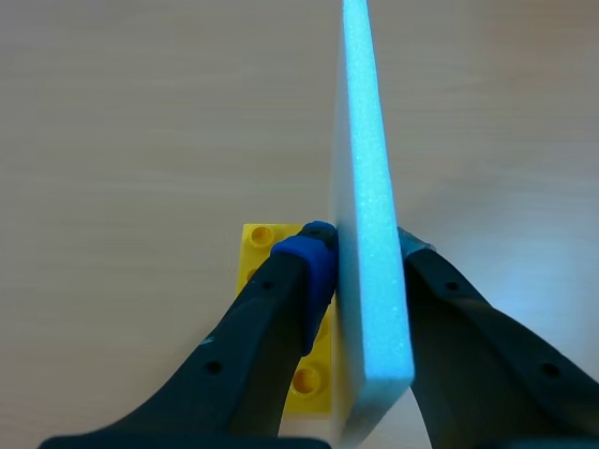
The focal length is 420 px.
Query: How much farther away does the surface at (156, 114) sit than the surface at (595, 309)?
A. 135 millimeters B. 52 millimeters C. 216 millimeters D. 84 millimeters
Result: D
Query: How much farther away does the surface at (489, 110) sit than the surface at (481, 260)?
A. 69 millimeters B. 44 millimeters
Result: A
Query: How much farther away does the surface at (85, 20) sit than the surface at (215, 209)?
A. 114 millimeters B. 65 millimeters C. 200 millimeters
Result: A
